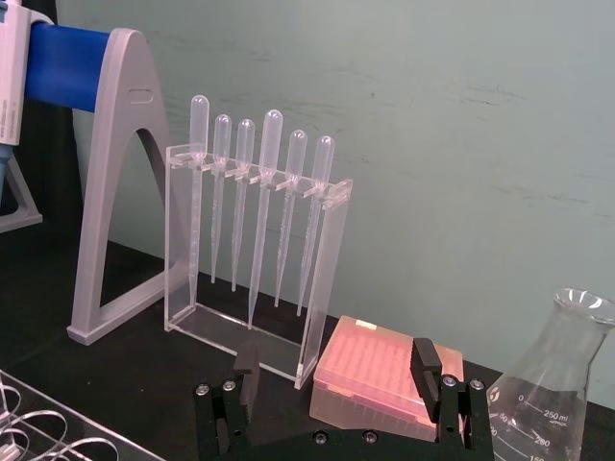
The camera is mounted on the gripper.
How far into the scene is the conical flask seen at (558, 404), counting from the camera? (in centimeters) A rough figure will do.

I'd estimate 25 centimeters.

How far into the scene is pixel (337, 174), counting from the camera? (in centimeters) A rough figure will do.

I'd estimate 70 centimeters.

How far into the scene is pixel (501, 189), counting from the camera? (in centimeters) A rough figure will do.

I'd estimate 61 centimeters.

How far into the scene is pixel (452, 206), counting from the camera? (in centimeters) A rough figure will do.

I'd estimate 65 centimeters.

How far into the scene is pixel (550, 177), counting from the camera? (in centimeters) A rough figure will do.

I'd estimate 58 centimeters.

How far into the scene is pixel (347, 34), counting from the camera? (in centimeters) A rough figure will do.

I'd estimate 61 centimeters.

